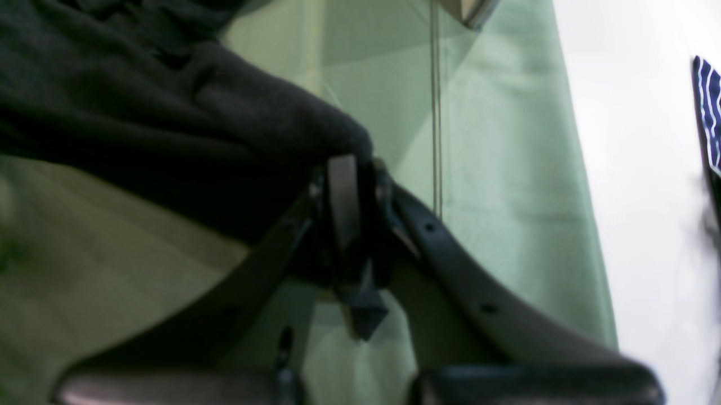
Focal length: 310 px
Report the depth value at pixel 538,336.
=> around 5.1 cm
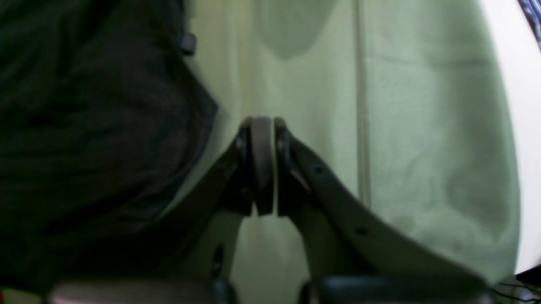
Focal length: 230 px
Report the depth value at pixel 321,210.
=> around 6.8 cm
